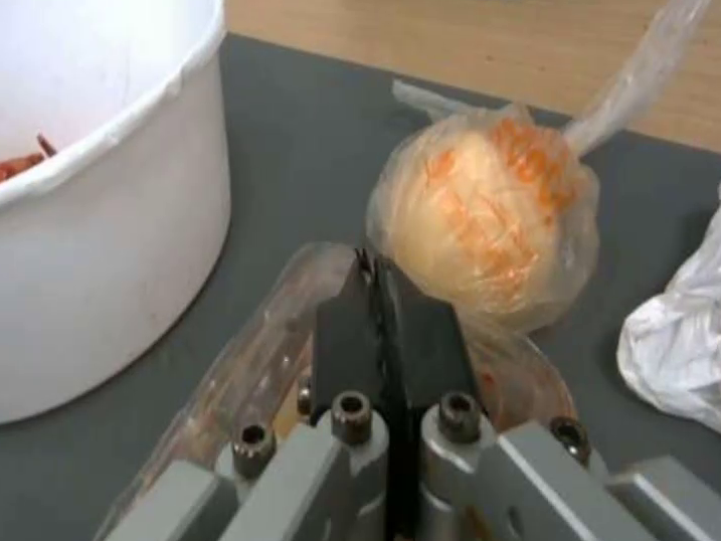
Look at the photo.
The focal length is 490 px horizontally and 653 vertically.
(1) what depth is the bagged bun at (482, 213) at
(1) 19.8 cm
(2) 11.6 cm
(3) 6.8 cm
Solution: 1
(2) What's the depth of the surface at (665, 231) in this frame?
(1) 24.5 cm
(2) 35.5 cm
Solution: 1
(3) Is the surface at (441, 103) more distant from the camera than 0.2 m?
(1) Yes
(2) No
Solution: 1
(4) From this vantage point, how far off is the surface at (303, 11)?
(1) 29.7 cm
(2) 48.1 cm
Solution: 2
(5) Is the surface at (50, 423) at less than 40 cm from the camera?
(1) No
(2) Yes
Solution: 2
